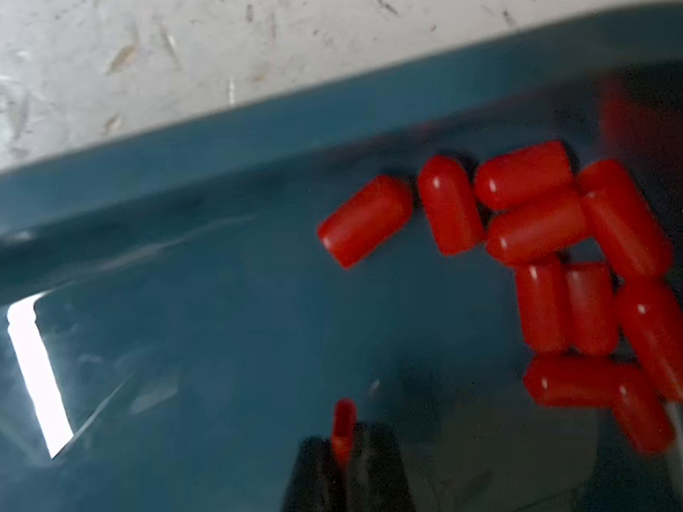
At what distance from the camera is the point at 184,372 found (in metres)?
0.120

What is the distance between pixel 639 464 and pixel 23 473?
0.429 feet

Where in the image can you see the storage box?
[132, 192]

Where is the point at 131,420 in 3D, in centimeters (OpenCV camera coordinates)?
(-4.4, 3.1, 12.1)

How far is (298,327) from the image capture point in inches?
4.73

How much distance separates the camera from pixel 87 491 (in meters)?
0.124

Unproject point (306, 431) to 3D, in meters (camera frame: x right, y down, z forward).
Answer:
(-0.008, 0.034, 0.125)

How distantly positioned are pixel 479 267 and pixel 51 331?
0.291 feet

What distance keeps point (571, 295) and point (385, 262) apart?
0.125 feet

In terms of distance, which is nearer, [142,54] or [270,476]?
[142,54]

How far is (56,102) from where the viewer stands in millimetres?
107

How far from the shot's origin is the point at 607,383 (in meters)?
0.118

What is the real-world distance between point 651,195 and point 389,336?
6.0cm

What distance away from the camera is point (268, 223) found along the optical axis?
0.114 meters

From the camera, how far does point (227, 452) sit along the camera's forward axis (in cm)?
12.5

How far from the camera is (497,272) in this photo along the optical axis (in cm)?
11.8
